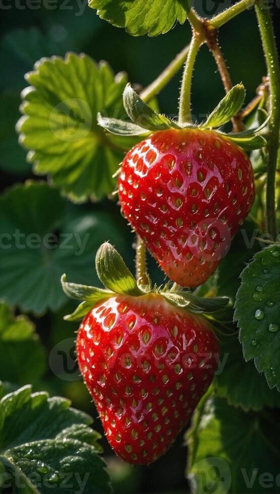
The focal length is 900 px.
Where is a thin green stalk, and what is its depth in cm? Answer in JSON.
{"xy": [188, 80], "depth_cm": 21.9}
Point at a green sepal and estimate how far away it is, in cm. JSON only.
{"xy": [196, 302], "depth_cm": 20.8}
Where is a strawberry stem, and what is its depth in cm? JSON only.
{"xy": [223, 74], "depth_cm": 22.4}
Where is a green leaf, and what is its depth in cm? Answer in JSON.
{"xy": [72, 124], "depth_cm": 29.0}
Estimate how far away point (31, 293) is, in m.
0.319
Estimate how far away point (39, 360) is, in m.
0.311
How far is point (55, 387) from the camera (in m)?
0.341
